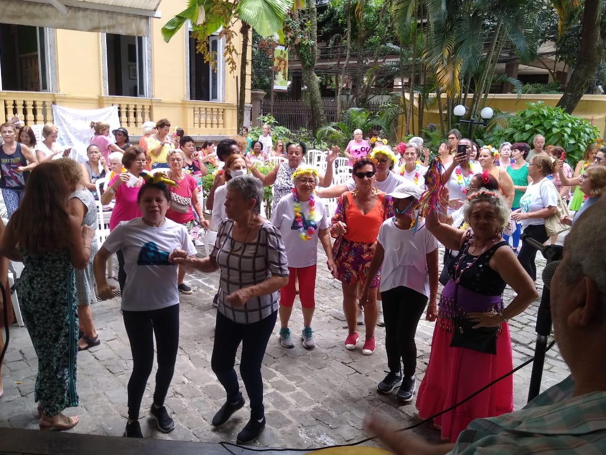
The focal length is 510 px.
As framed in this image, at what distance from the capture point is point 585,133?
12.8 m

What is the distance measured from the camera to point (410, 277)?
3.96 meters

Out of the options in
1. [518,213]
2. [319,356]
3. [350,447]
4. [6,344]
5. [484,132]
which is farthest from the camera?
[484,132]

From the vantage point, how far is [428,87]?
16320mm

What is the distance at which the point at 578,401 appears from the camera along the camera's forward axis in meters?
0.95

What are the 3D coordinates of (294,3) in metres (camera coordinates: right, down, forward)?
(-0.18, -4.70, 10.61)

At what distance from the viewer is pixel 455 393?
3.38 meters

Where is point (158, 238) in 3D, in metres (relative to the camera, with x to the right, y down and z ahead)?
(-0.99, 0.08, 3.48)

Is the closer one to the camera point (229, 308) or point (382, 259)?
point (229, 308)

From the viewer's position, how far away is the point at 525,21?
1411 centimetres

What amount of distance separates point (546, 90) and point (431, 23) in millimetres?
7917

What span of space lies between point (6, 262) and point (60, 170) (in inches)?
35.1

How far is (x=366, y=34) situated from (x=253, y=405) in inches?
778

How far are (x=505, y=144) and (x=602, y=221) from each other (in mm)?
8662

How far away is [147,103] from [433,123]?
963 centimetres

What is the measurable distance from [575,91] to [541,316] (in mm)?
15138

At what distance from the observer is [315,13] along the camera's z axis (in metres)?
18.9

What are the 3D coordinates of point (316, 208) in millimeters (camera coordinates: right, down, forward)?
(135, -185, 4979)

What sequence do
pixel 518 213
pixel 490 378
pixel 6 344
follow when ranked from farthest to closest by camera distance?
pixel 518 213 > pixel 490 378 > pixel 6 344

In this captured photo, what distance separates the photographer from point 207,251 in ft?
25.2

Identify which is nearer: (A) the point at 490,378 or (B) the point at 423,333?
(A) the point at 490,378

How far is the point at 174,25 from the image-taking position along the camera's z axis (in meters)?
9.71
